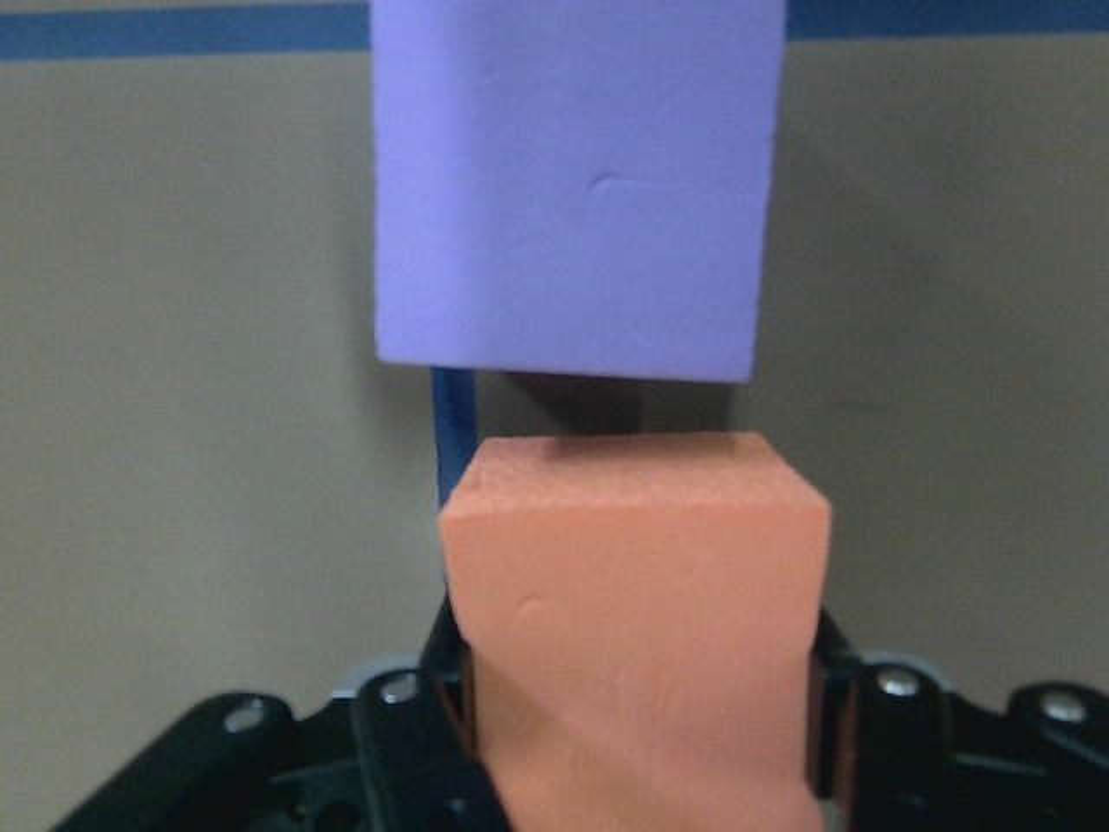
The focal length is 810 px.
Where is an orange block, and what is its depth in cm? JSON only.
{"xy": [636, 576], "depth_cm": 11.8}
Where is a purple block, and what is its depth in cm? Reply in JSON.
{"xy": [576, 148], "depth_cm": 11.8}
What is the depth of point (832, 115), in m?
0.178
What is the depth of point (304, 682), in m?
0.213
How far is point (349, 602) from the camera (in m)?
0.207
